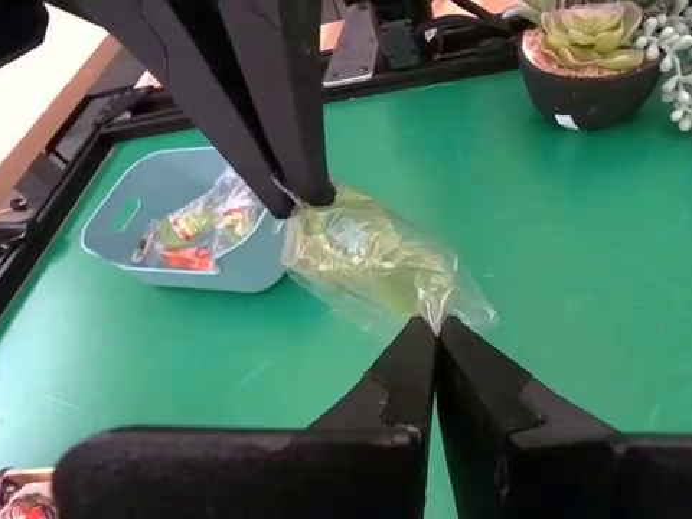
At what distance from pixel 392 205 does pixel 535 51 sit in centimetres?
14.7

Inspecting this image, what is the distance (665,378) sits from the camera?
8.63 inches

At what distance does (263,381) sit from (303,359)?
0.095ft

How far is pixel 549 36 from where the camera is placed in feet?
0.961

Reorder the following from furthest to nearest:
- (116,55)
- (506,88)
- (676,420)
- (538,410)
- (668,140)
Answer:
(116,55), (506,88), (668,140), (676,420), (538,410)

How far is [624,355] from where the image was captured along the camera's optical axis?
0.762ft

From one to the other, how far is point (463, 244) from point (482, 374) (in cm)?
24.5

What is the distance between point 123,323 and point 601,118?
1.275ft

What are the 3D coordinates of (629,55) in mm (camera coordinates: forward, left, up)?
(279, -178, 129)

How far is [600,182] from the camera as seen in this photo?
0.998 feet

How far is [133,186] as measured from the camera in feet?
1.297

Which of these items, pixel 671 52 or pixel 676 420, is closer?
pixel 676 420

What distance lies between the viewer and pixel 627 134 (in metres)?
0.320

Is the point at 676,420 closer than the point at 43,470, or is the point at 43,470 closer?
the point at 676,420

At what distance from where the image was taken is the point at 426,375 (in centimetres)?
7.5

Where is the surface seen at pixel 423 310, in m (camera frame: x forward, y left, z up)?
(0.109, -0.018, -0.012)

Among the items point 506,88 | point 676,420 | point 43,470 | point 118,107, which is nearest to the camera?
point 676,420

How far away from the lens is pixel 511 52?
0.403 m

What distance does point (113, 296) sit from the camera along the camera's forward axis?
40.0cm

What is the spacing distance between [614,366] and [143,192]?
1.208 ft

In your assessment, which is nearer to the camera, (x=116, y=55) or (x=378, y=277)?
(x=378, y=277)

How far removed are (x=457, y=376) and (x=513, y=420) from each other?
0.070 feet

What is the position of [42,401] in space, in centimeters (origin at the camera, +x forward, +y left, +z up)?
(35.4, 22.0, -10.4)
